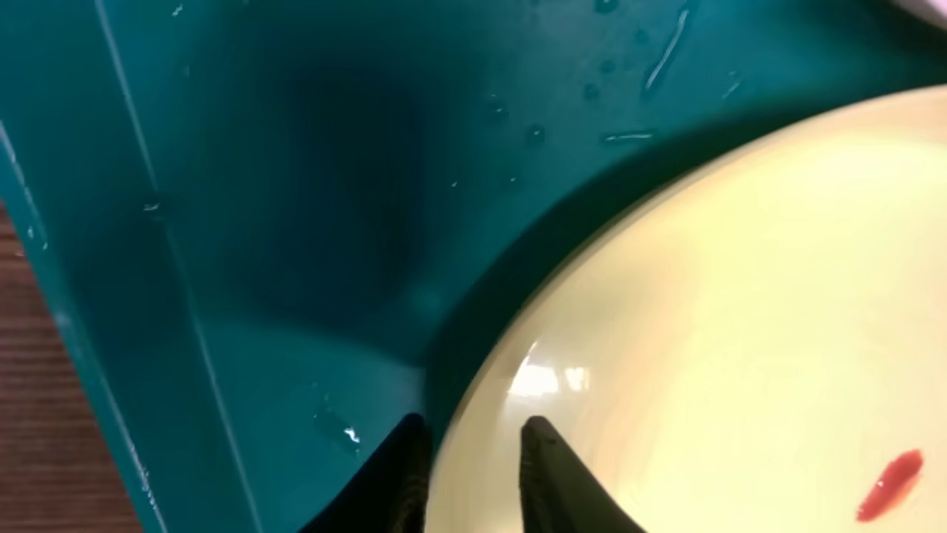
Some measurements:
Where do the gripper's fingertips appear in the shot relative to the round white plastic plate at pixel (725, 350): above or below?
Below.

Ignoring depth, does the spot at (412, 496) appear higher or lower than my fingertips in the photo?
Lower.

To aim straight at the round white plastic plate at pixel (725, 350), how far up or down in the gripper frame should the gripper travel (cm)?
up: 0.5

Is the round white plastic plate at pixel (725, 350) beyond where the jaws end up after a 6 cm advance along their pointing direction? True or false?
False.

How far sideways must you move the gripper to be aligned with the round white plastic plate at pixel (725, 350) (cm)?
right: 6.0

